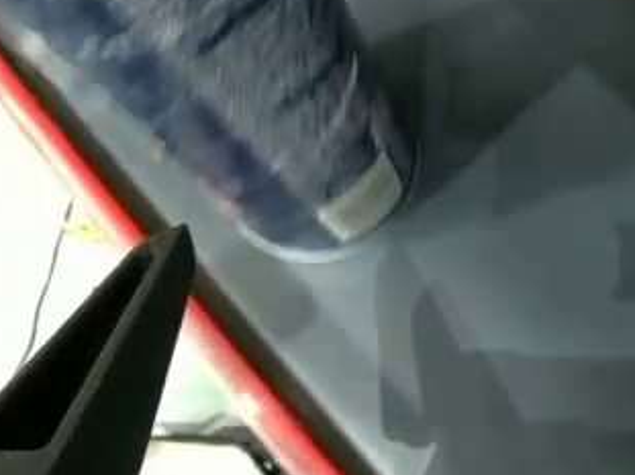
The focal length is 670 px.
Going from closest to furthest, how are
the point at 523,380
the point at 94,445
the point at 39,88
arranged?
the point at 94,445
the point at 523,380
the point at 39,88

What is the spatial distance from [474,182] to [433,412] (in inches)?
3.06

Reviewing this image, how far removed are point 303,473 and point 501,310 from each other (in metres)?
0.082

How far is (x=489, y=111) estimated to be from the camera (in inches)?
9.02

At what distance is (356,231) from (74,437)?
5.69 inches

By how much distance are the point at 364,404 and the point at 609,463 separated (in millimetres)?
77

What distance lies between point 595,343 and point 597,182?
0.054m

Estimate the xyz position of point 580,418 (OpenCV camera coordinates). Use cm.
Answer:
(7.9, 5.5, 19.1)

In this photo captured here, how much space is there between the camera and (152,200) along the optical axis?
25.4cm

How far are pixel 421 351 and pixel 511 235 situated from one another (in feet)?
0.158

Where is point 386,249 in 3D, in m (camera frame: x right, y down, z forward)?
(0.024, 0.004, 0.224)

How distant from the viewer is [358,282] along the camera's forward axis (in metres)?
0.225

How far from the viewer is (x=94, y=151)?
26.7cm

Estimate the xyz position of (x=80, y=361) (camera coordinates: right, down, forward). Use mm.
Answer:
(-32, 17, 96)

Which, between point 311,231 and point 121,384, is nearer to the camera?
point 121,384

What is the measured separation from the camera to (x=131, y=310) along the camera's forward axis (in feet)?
0.334

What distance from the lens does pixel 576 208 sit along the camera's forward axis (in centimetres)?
21.0

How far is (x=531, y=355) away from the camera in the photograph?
0.656 ft

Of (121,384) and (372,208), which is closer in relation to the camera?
(121,384)

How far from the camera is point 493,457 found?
0.638 feet

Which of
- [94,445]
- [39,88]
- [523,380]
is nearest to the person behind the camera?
[94,445]

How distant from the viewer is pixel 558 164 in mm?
216

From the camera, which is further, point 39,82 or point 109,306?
point 39,82
